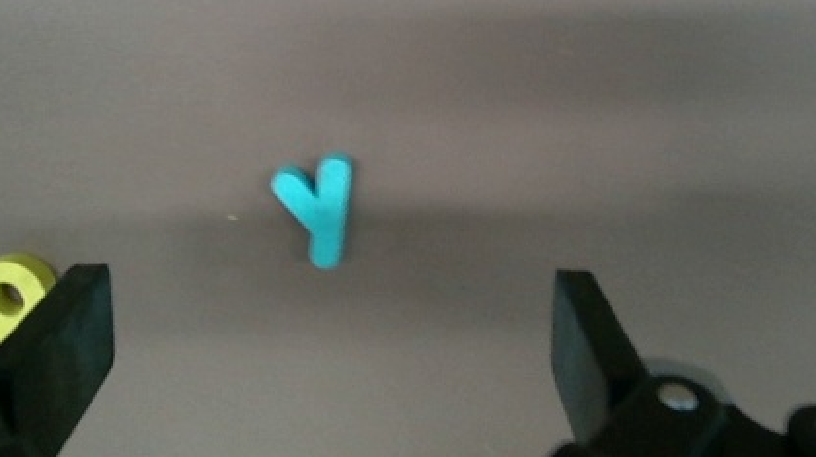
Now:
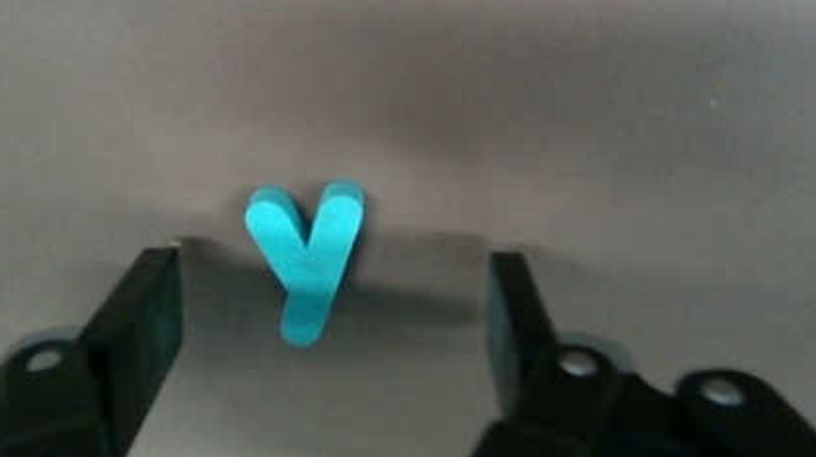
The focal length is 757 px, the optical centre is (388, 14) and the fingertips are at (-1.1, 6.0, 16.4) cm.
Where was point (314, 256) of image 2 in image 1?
[323, 205]
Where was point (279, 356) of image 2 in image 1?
[314, 276]
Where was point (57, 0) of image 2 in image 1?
[124, 70]
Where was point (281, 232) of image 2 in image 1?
[297, 193]
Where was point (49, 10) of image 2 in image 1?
[120, 78]
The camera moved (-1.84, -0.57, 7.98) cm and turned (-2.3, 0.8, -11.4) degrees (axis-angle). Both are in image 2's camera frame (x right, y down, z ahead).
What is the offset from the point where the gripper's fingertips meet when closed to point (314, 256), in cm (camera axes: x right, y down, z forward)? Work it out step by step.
Same point in image 1: (323, 205)
Lens distortion: small
With the camera's turn undone = (323, 205) rotated by (2.3, -0.8, 11.4) degrees = (280, 156)
Parallax in y = 156 - 256 = -100 px
Pixels from centre = 156 - 14 = 142 px
Depth = (focal length * move down - pixels from centre * move ahead) / parallax = (757 * (-0.57) - 142 * 7.98) / (-100) = (-431.49 - 1133.16) / (-100) = -1564.65 / (-100) = 15.6 cm
Right of the camera = (x - centre x) * depth / focal length = (314 - 388) * 15.6 / 757 = -1.5 cm
Down from the camera = (y - centre y) * depth / focal length = (256 - 14) * 15.6 / 757 = 5.0 cm
Offset = (right, down, depth) - fingertips = (-1.5, 5.0, 15.6) - (-1.1, 6.0, 16.4) = (-0.4, -1.0, -0.8) cm
Would closing now pinch that exact spot? maybe
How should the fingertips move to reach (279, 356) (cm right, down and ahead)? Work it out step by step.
Same point in image 1: (314, 276)
Lens distortion: small
With the camera's turn undone = (314, 276) rotated by (2.3, -0.8, 11.4) degrees = (258, 223)
Parallax in y = 223 - 356 = -133 px
Pixels from centre = 223 - 14 = 209 px
Depth = (focal length * move down - pixels from centre * move ahead) / parallax = (757 * (-0.57) - 209 * 7.98) / (-133) = (-431.49 - 1667.82) / (-133) = -2099.31 / (-133) = 15.8 cm
Right of the camera = (x - centre x) * depth / focal length = (279 - 388) * 15.8 / 757 = -2.3 cm
Down from the camera = (y - centre y) * depth / focal length = (356 - 14) * 15.8 / 757 = 7.1 cm
Offset = (right, down, depth) - fingertips = (-2.3, 7.1, 15.8) - (-1.1, 6.0, 16.4) = (-1.2, 1.1, -0.6) cm
Would closing now pinch that exact spot? maybe
